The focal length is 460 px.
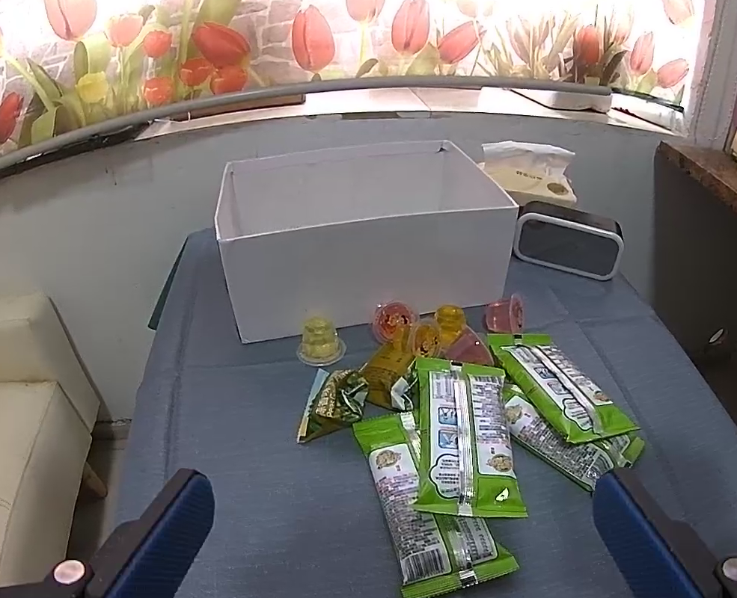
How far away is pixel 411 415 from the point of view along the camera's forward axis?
363mm

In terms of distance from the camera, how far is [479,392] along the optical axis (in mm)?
358

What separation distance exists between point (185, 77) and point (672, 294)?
1.153 m

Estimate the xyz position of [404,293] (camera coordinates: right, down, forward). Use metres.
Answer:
(0.036, -0.006, 0.461)

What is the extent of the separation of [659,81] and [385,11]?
1.840 feet

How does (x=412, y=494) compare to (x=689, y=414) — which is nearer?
(x=412, y=494)

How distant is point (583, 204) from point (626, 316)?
40.9 cm

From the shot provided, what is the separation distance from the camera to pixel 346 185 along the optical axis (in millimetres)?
589

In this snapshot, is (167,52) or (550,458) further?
(167,52)

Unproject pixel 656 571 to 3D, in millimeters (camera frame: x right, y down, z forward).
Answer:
(56, 53, 65)

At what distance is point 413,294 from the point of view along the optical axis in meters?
0.463

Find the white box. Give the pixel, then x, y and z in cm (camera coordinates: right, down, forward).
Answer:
[367, 251], at (-0.2, -4.3, 42.0)

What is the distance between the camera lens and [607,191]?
0.796 m

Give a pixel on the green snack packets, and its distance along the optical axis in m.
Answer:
[465, 445], 0.313 m

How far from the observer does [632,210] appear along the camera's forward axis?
2.712 feet

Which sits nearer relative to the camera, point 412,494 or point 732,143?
point 412,494

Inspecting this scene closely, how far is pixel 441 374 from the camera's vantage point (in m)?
0.374

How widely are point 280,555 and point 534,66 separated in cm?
76.8

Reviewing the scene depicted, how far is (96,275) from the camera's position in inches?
30.32
